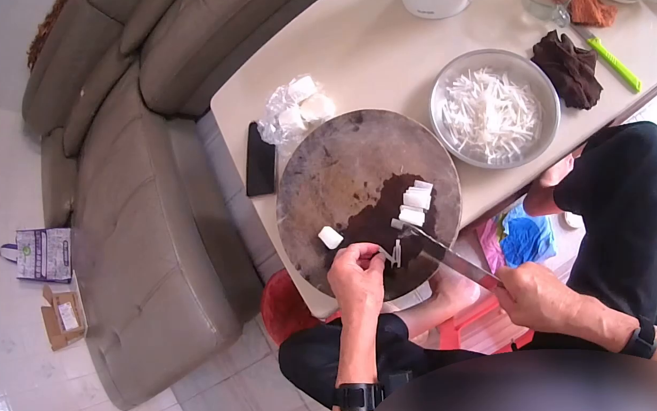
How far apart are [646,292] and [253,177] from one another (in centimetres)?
69.5

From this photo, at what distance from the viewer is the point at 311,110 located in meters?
0.571

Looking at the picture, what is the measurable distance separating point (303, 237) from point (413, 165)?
0.220m

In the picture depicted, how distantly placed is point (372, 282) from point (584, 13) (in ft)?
1.957

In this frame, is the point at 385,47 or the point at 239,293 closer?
the point at 385,47

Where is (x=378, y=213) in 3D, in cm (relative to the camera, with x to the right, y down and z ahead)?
(7.6, 1.3, 50.1)

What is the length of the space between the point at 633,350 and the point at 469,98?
0.434m

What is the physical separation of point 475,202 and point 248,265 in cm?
91.1

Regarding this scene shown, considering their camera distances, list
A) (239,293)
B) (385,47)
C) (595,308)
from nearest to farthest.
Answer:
(595,308)
(385,47)
(239,293)

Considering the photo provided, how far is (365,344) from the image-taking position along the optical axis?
0.368 metres

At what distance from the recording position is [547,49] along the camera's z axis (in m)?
0.417

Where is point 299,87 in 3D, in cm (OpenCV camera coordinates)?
(-5.8, -21.0, 56.1)

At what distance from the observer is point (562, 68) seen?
393mm

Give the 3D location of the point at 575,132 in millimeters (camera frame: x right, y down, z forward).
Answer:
(379, -130, 402)

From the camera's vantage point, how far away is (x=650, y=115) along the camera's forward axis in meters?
0.637

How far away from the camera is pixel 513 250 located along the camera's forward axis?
2.679 feet

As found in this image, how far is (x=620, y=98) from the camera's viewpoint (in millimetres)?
365

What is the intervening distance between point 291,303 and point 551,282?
0.756 m

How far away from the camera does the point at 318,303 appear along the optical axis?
56.4 centimetres

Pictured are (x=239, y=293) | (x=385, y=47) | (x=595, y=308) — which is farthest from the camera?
(x=239, y=293)

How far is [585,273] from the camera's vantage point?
33.1 cm

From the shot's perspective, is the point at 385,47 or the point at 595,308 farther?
the point at 385,47
